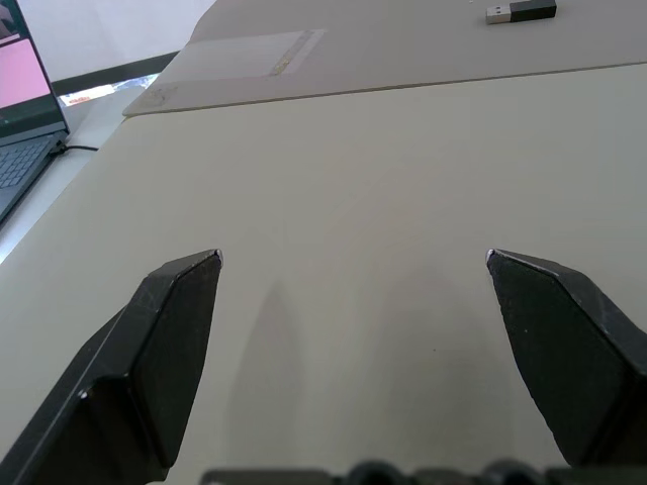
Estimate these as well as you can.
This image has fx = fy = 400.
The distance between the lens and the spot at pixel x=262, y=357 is 12.6 centimeters.
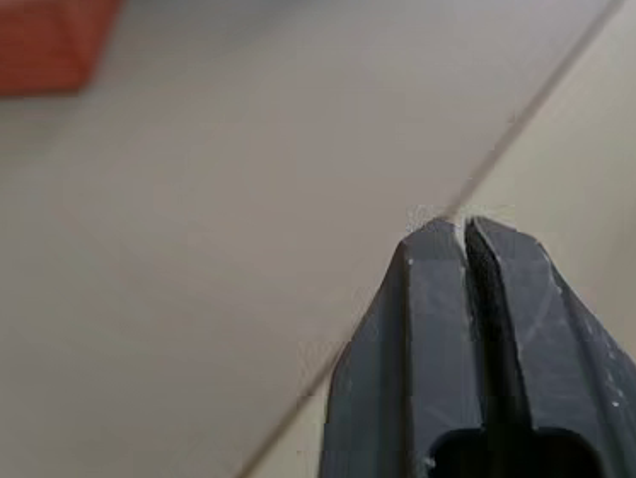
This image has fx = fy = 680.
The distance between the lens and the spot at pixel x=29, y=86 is 29.0 centimeters.
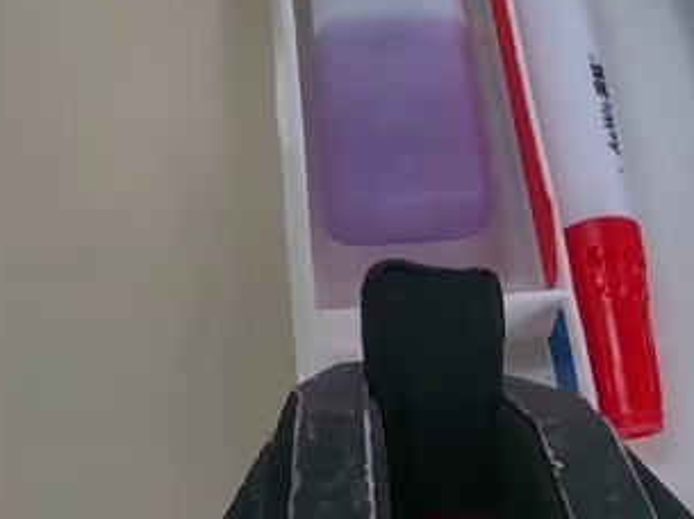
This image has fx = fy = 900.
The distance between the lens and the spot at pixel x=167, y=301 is 13.9 centimeters.
